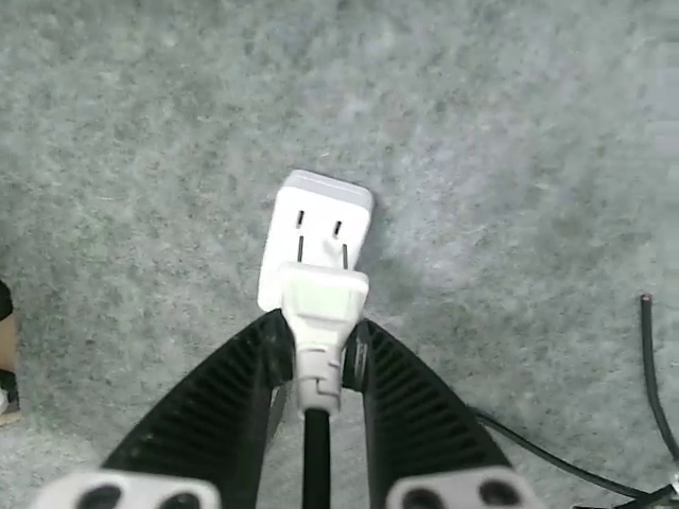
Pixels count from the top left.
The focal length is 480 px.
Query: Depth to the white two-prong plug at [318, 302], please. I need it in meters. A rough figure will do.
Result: Depth: 0.12 m.
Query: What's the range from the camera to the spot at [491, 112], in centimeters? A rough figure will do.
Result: I'd say 15 cm.
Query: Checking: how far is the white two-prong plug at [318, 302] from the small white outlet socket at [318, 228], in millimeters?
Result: My estimate is 33 mm.
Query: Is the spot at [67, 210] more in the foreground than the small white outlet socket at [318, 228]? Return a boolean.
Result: false
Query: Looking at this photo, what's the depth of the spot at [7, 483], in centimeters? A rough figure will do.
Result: That's 26 cm.
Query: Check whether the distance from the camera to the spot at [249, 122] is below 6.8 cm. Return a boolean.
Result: false
